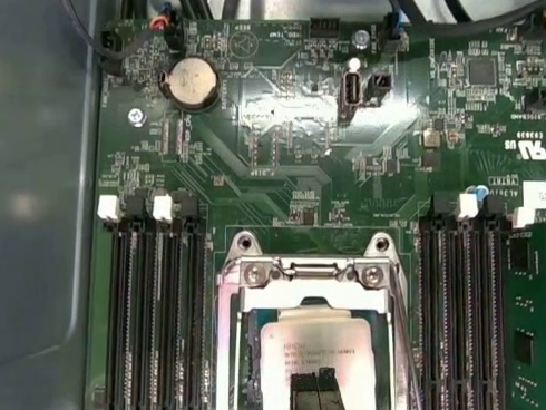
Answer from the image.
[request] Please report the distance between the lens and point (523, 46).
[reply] roughly 18.7 centimeters
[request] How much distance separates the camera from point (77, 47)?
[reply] roughly 17.6 centimeters
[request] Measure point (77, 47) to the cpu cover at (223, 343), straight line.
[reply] roughly 13.0 centimeters
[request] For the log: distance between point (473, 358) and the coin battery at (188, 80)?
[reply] roughly 15.9 centimeters
